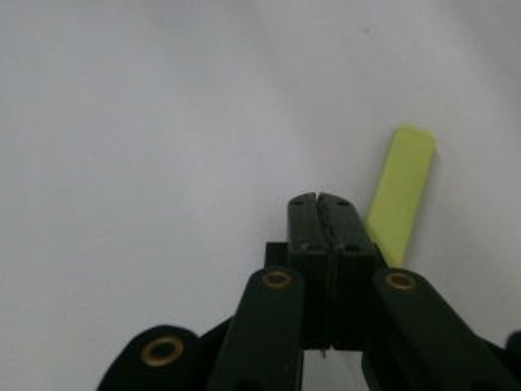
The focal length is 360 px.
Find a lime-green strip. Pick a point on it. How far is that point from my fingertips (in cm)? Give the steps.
Where the fingertips would meet: pixel (309, 216), depth ~ 11.2 cm
Lime-green strip: pixel (393, 209), depth ~ 11.4 cm
Forward = object depth - fingertip depth = 11.4 - 11.2 = 0.2 cm
Right of the fingertips ~ 2.7 cm
Down from the fingertips ~ -0.2 cm
Straight-line distance = sqrt(forward**2 + right**2 + down**2) = sqrt(0.2**2 + 2.7**2 + (-0.2)**2) = 2.7 cm
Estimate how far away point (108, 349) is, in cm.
10.8
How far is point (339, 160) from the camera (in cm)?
12.4
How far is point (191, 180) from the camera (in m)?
0.124
